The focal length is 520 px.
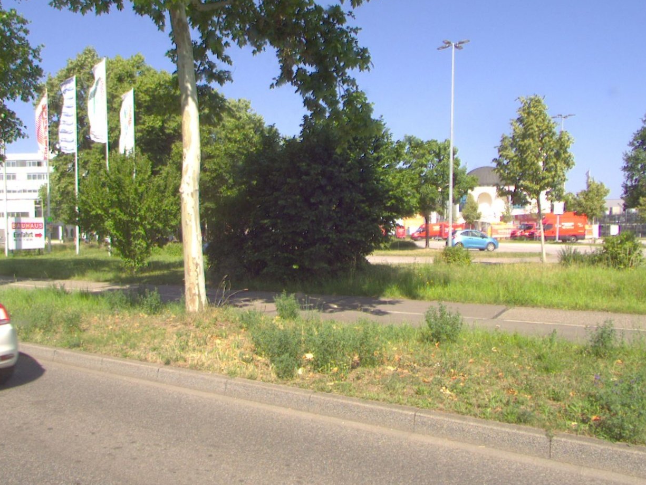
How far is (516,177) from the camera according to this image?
19.7 m

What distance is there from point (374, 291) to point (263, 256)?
3.79m

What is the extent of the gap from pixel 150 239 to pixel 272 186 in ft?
25.5

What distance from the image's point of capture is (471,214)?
246 feet

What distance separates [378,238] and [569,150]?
9260mm

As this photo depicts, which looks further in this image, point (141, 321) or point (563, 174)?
point (563, 174)

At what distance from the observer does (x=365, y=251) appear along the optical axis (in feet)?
51.0

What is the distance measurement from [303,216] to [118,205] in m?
8.80

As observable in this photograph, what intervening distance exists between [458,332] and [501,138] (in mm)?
15232

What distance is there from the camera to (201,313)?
8.06 metres

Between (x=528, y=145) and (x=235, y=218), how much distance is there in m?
10.7

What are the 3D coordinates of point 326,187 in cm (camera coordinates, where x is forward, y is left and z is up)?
(1469, -7, 150)

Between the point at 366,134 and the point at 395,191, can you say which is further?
the point at 395,191

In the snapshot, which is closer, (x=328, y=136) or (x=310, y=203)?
(x=328, y=136)

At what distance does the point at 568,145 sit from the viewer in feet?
65.2

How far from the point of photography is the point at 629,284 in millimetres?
11766

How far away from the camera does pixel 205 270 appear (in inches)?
324

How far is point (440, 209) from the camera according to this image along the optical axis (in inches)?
1375

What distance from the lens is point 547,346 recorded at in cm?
694

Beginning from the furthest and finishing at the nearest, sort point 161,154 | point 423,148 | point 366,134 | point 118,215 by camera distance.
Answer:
point 161,154 > point 423,148 > point 118,215 > point 366,134

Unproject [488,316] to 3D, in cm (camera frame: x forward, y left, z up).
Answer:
(1026, -317, -137)

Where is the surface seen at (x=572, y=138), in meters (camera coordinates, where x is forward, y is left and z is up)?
(20.05, -9.24, 3.71)

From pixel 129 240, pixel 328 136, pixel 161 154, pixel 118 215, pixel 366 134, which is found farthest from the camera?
pixel 161 154
